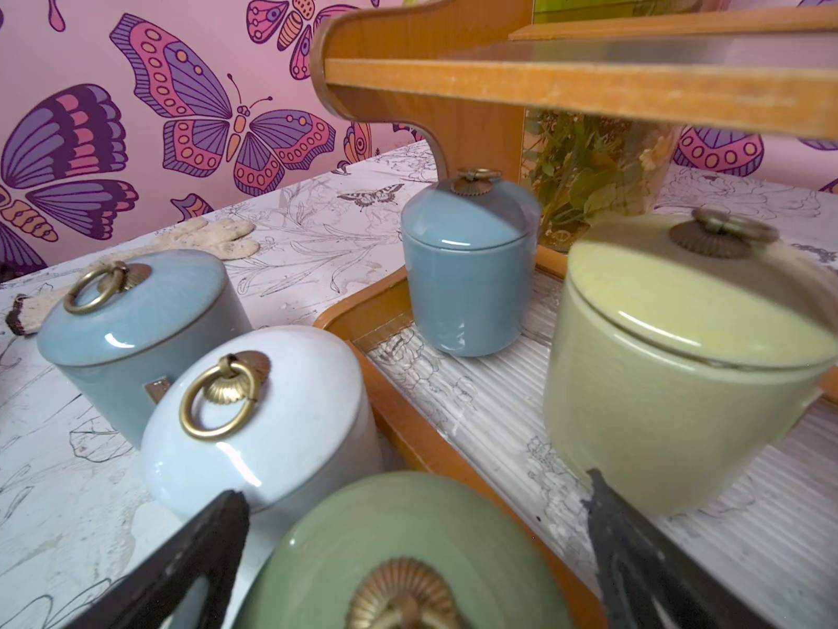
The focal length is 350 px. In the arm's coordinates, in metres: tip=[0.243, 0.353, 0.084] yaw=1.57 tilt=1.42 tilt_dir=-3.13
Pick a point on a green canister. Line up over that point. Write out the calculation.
Green canister: pixel (410, 545)
Where the gripper would land: (416, 511)
Error right in the picture ≈ 0.000 m
Error up in the picture ≈ -0.012 m
Picture right, in the arm's axes = (cos(yaw), sin(yaw)) = (cos(1.57), sin(1.57)) = (0.001, 1.000)
Picture up, in the arm's axes = (-sin(yaw), cos(yaw)) = (-1.000, 0.001)
Move = error right × picture right + error up × picture up = 0.000 × (0.001, 1.000) + (-0.012) × (-1.000, 0.001) = (0.012, 0.000) m
Target = tip + move = (0.243, 0.353) + (0.012, 0.000) = (0.255, 0.353) m
Distance to move = √(0.012² + 0.000²) = 0.012 m
Lined up before moving (within 0.02 m)? 0.012 < 0.02, so yes
